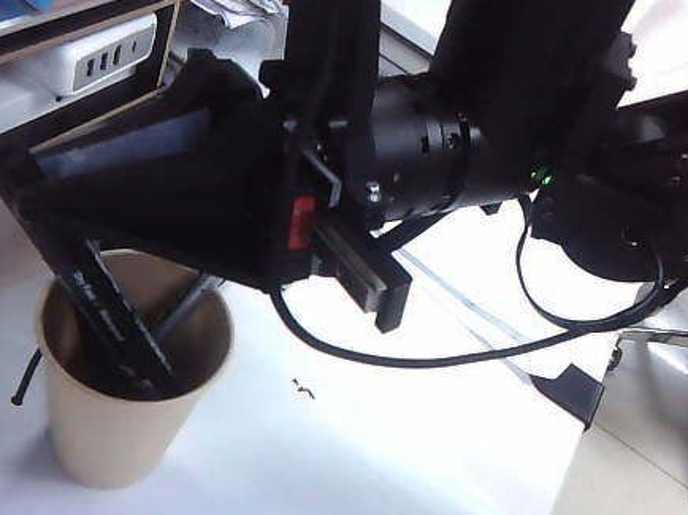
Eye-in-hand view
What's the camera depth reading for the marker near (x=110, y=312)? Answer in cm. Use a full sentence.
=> The camera is separated from the marker near (x=110, y=312) by 25.4 cm.
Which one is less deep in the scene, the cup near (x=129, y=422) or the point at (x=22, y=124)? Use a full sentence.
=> In the comparison between the cup near (x=129, y=422) and the point at (x=22, y=124), the closer to the camera is the cup near (x=129, y=422).
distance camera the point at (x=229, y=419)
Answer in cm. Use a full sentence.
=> The image puts the point at (x=229, y=419) at a depth of 36.9 cm.
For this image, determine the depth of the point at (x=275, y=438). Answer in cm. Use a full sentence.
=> Along the camera's viewing axis, the point at (x=275, y=438) is 37.1 cm out.
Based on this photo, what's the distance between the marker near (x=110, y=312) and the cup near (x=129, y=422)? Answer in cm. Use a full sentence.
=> The vector from the marker near (x=110, y=312) to the cup near (x=129, y=422) has a length of 4.6 cm.
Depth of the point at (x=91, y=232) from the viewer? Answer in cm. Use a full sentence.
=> Relative to the camera, the point at (x=91, y=232) sits at a depth of 22.8 cm.
